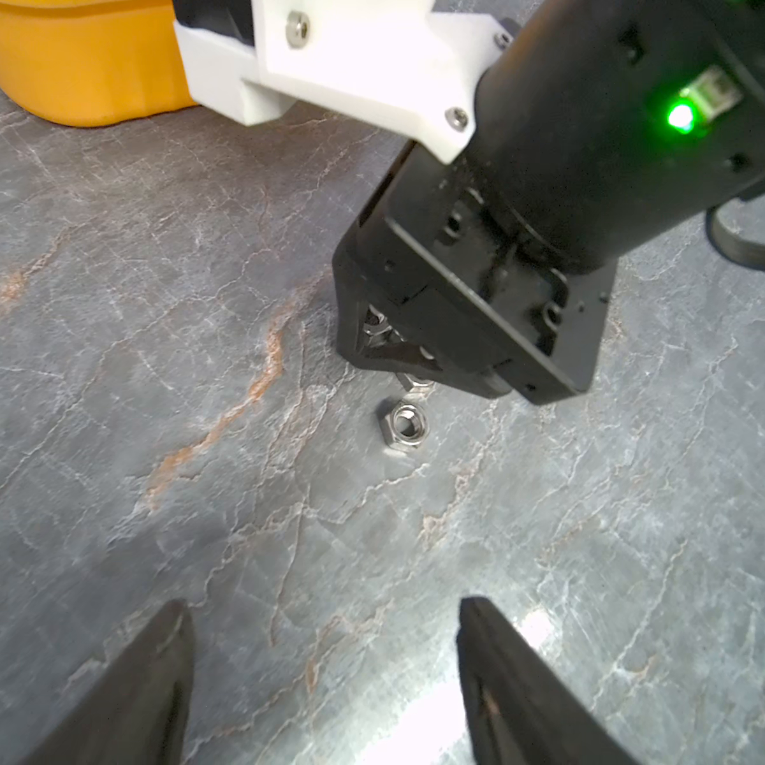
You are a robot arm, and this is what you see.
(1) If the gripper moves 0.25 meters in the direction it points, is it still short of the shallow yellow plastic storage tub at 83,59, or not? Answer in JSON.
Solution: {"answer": false}
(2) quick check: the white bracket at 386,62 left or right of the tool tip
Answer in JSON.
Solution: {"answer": "right"}
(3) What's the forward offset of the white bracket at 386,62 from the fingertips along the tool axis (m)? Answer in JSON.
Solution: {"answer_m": 0.055}
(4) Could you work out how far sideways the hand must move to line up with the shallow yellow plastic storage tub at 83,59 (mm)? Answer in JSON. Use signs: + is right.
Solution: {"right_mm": -99}
